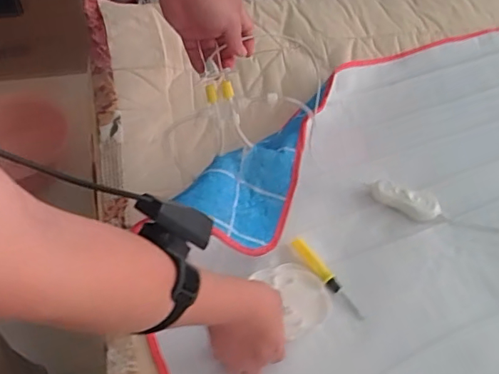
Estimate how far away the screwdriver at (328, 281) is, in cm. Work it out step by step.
Edges: (293, 239), (363, 318)
Real span parallel to the image plane ≈ 14.1 cm
Span in pixels = sqrt((363 - 293)^2 + (318 - 239)^2) = 106 px
Focal length ≈ 510 px
Depth = focal length * real span / span in pixels = 510 * 14.1 / 106 = 67.8 cm
